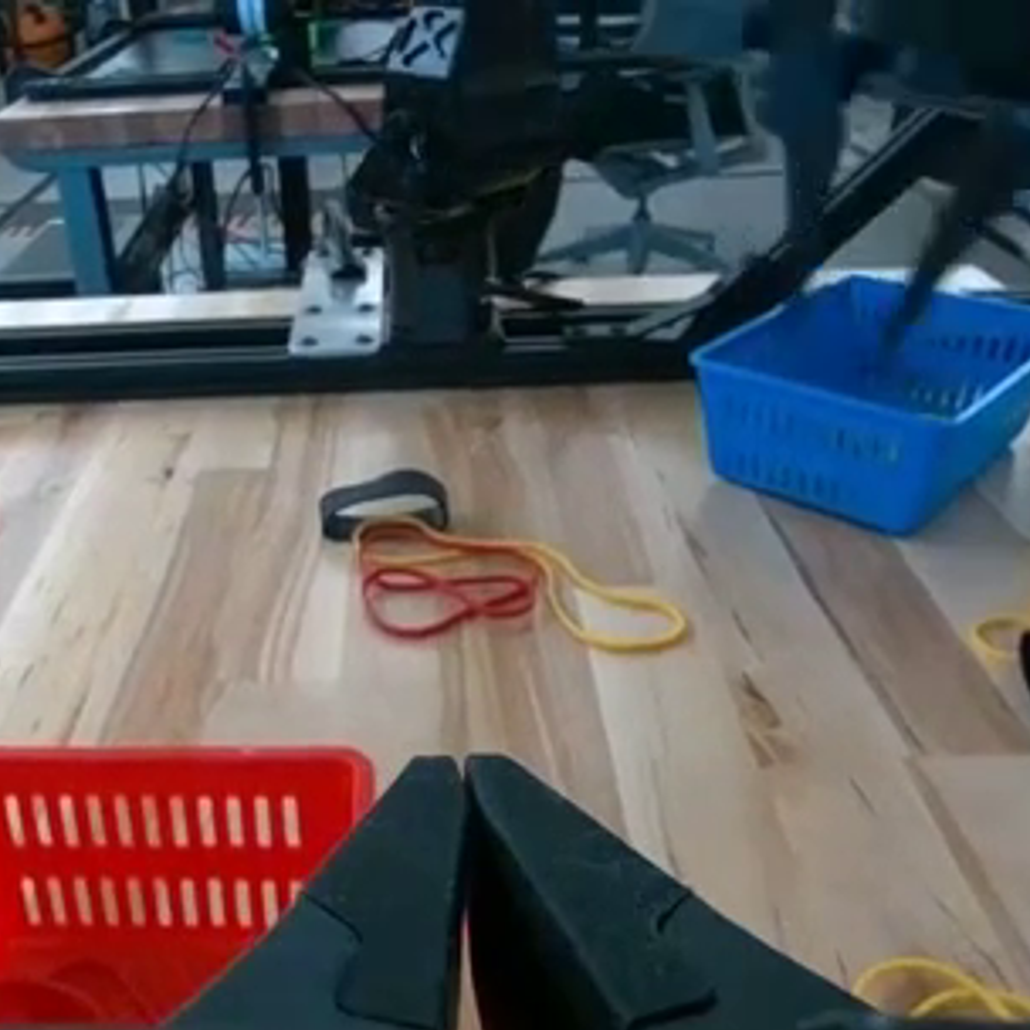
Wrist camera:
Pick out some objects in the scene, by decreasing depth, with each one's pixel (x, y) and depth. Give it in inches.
- black velcro strap: [404, 492]; 18.4 in
- red rubber band: [499, 594]; 16.8 in

